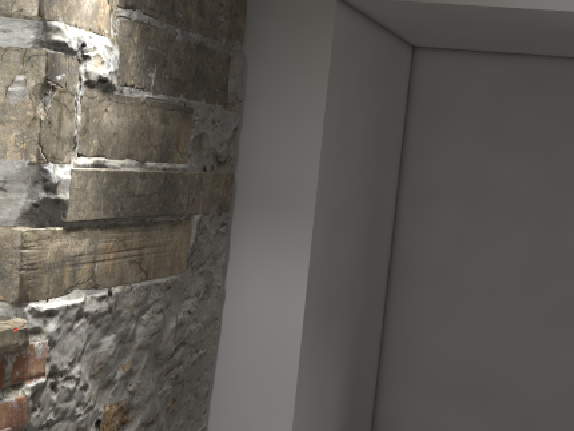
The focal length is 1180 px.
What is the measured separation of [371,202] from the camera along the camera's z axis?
4.68 m

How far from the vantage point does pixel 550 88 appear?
496 centimetres

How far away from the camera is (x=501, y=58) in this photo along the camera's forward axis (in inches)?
198

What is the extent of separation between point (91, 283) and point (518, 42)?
2.27 meters

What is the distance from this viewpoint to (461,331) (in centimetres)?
510

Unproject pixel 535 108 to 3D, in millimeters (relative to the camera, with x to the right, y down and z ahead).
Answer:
(1058, -455, 4982)

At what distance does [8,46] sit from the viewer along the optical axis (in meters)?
2.65

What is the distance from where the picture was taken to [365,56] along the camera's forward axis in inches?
169

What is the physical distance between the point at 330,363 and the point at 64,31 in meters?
2.00

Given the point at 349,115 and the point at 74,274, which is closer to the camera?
the point at 74,274

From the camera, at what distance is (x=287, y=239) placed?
3.88 metres

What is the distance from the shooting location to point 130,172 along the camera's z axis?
10.1 ft

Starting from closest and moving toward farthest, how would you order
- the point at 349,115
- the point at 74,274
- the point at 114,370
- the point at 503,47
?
the point at 74,274, the point at 114,370, the point at 349,115, the point at 503,47

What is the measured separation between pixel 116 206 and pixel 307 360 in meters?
1.19

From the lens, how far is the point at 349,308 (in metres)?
4.50

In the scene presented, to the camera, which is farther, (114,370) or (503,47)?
(503,47)

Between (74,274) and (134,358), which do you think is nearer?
(74,274)

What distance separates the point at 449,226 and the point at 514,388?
29.8 inches

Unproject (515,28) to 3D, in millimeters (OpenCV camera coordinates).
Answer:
(812, -663, 4167)

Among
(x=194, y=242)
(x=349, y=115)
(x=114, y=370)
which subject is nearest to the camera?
(x=114, y=370)

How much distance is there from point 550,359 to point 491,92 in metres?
1.17

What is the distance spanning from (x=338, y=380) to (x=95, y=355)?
5.27ft

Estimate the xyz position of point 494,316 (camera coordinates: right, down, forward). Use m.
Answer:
(0.90, 0.44, 5.05)
